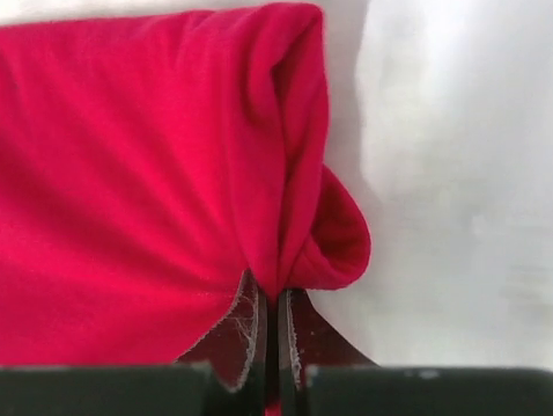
The depth of the spot at x=489, y=330 is 13.7 centimetres.
In this image, the depth of the spot at x=343, y=16 is roughly 12.5 centimetres.
Looking through the camera, the spot at x=516, y=34 is about 11.4 centimetres away.
Of the spot at x=139, y=188 and the spot at x=435, y=29, the one nearer the lens is the spot at x=435, y=29.
